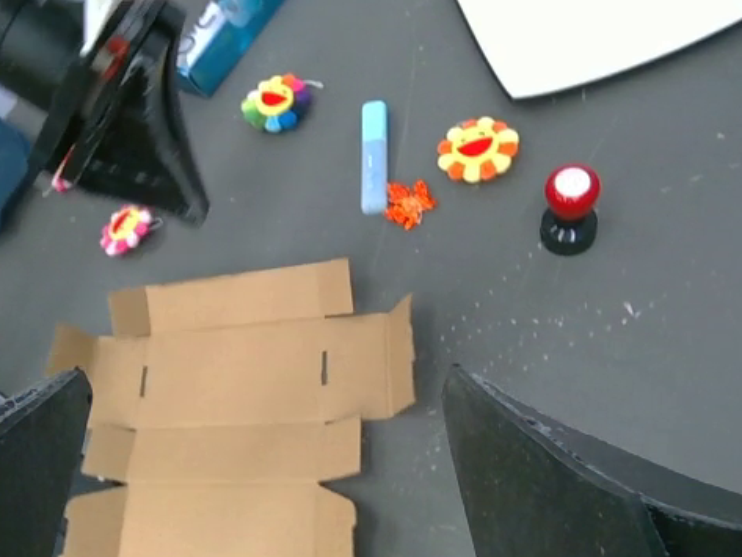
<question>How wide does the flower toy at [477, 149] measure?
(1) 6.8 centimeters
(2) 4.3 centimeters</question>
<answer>1</answer>
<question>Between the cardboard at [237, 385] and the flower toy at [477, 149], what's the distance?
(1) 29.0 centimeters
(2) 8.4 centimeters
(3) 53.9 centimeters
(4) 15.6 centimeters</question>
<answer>1</answer>
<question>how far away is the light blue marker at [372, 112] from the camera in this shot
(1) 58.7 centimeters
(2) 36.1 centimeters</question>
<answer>1</answer>
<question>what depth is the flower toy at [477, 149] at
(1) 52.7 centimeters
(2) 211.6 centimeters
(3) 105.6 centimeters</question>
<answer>1</answer>
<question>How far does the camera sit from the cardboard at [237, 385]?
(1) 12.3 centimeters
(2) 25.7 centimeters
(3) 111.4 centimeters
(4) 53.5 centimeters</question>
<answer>4</answer>
